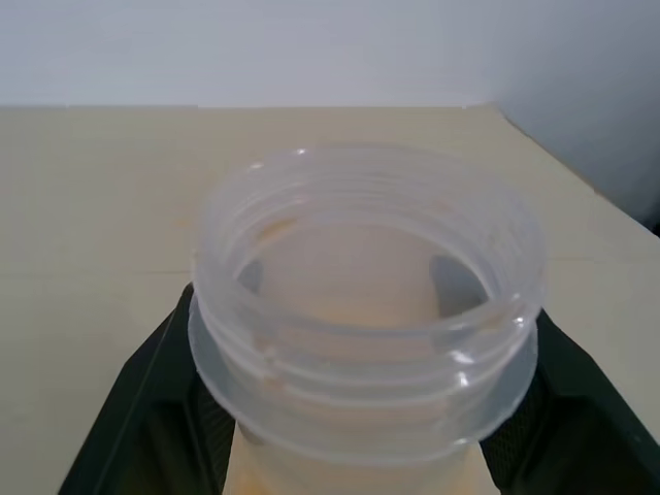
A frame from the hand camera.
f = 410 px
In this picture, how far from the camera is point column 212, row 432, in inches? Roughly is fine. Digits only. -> 3
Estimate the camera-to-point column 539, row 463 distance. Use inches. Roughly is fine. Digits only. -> 3
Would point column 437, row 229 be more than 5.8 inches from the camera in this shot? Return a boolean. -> false
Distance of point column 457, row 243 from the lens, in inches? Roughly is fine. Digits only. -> 3
